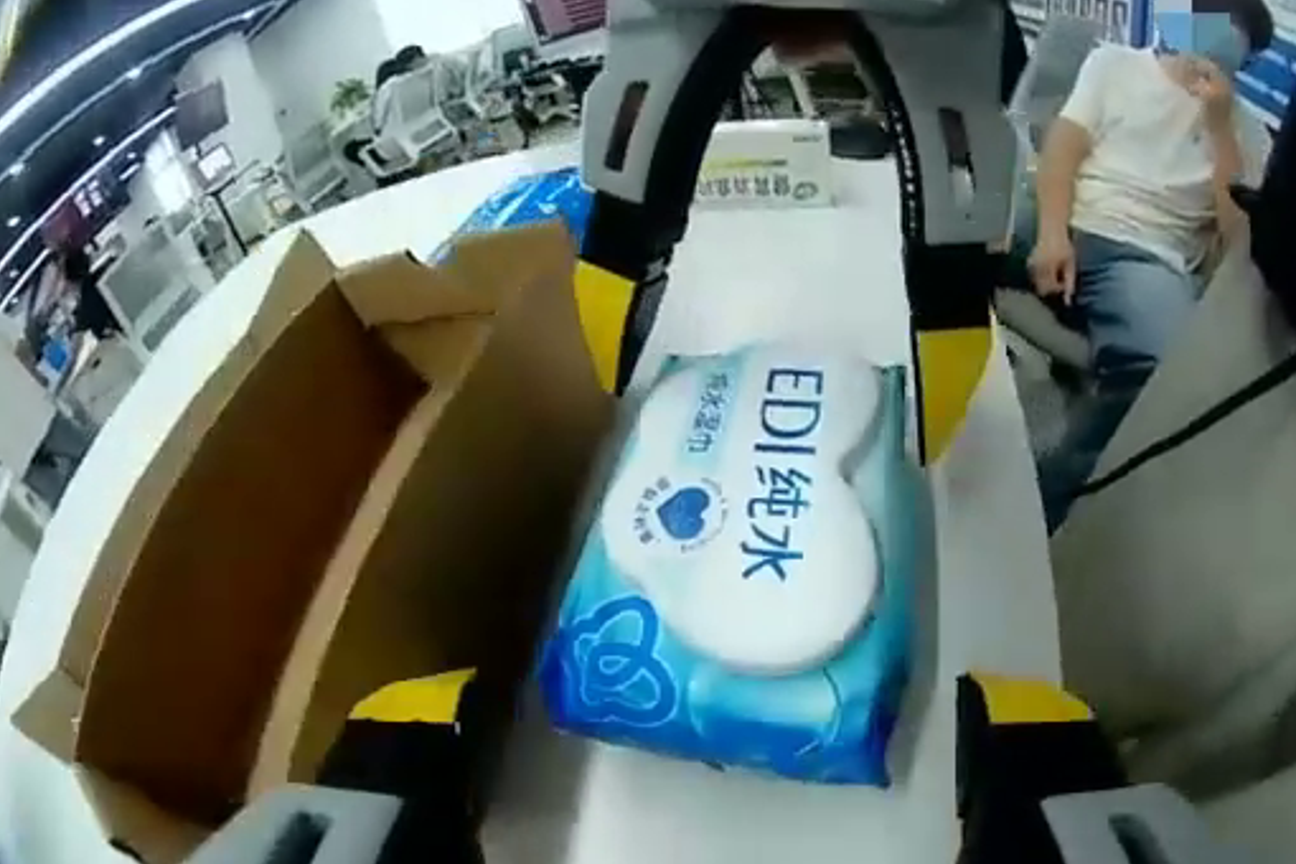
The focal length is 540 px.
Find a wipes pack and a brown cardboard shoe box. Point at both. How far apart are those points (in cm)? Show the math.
Wipes pack: pixel (735, 626), depth ≈ 12.1 cm
Brown cardboard shoe box: pixel (344, 524), depth ≈ 23.0 cm
Difference in the image plane ≈ 19.7 cm
Depth difference = 23.0 - 12.1 = 10.9 cm
Total distance = √(difference in the image plane² + depth difference²) = √(19.7² + 10.9²) = 22.5 cm
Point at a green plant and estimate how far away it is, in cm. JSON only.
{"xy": [351, 92], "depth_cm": 267.3}
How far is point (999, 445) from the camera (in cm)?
21.1
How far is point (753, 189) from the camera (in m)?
0.370
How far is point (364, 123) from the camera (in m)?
2.469
